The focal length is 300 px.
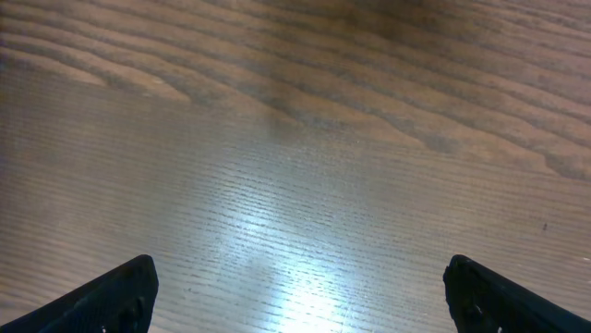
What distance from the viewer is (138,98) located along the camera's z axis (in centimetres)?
20.6

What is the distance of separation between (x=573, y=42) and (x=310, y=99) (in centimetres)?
16.8

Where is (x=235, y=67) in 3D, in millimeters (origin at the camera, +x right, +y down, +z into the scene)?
(-42, -67, 199)

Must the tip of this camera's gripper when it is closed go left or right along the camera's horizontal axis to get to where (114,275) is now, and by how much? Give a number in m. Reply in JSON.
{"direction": "left", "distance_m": 0.047}

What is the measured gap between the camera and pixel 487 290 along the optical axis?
7.4cm

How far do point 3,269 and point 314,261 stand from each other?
0.243 metres

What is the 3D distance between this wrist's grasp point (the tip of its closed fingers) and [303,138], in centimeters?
12.2

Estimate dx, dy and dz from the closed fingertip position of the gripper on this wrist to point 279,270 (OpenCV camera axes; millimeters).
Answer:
(-13, 42, 126)

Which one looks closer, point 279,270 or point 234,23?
point 234,23

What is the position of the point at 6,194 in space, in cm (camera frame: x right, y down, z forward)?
(-21.9, 2.0, 22.2)

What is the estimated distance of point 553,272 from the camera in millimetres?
211

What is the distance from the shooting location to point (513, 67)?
0.190m

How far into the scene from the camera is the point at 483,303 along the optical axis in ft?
0.251

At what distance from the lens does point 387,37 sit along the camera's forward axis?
0.191m

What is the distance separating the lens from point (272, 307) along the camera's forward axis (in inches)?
8.93

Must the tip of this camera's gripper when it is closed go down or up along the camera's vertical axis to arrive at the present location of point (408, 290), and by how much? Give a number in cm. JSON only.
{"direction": "down", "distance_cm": 5.7}

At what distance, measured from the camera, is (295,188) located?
0.211 meters

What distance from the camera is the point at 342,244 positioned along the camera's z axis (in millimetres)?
216

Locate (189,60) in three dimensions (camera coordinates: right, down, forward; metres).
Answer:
(-0.072, -0.071, 0.200)

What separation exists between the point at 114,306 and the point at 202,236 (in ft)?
0.485

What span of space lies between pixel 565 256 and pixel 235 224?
235mm

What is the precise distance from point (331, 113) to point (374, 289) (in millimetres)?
132

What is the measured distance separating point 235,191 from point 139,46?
116mm

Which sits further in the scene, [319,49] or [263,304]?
[263,304]
